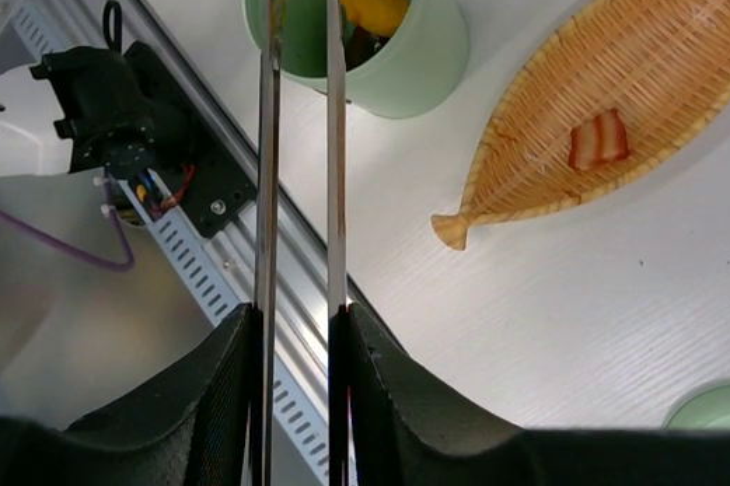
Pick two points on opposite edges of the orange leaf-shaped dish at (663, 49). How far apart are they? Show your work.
Physical size: about 10.7 cm
Edge pixels: (562, 28), (662, 161)
Size in pixels = sqrt((662 - 562)^2 + (161 - 28)^2) = 166 px
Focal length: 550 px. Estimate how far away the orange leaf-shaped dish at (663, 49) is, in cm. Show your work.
Depth = focal length * physical size / size in pixels = 550 * 10.7 / 166 = 35.5 cm
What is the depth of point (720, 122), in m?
0.351
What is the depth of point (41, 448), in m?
0.034
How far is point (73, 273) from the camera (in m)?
0.598
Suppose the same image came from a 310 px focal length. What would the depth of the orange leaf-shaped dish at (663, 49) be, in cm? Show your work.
Depth = focal length * physical size / size in pixels = 310 * 10.7 / 166 = 20.0 cm
